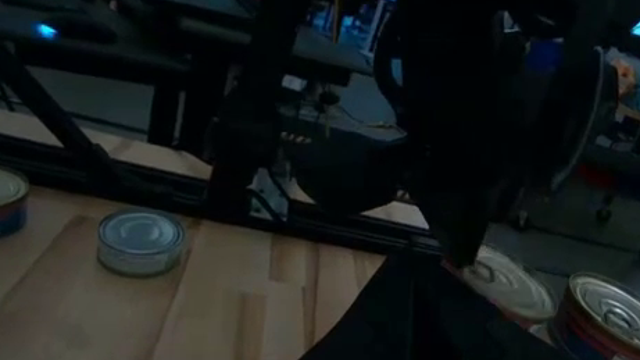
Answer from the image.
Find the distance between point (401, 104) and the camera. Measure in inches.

10.0in or so.

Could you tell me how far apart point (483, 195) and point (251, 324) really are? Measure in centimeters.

Straight line: 30.4cm.

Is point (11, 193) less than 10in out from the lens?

Nope.

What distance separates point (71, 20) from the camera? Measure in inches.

39.8in or so.

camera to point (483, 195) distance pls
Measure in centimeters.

The camera is 25.7cm from point (483, 195).

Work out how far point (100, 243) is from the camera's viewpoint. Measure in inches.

It's 19.4in away.

